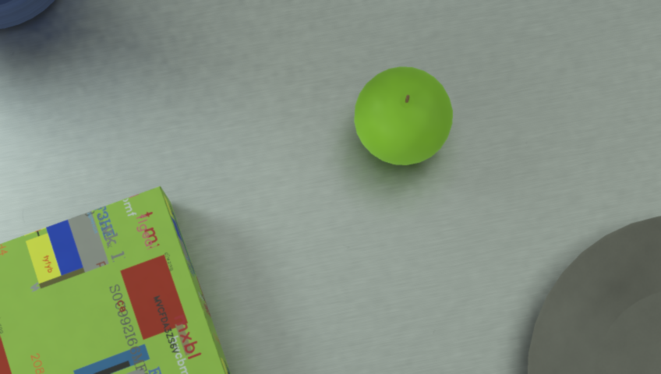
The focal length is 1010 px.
Given 100 centimetres, is the spot at (x=230, y=226) nearer the camera than that? (Y/N)
Answer:
Y
Given 200 centimetres, is the spot at (x=336, y=54) nearer the camera than that? (Y/N)
Answer:
Y
Given 46 centimetres, is the spot at (x=362, y=118) nearer the camera than that? (Y/N)
Answer:
N
Given 31 centimetres, is the spot at (x=396, y=357) nearer the camera than that? (Y/N)
Answer:
N
Given 30 centimetres, is the spot at (x=34, y=186) nearer the camera than that? (Y/N)
Answer:
N
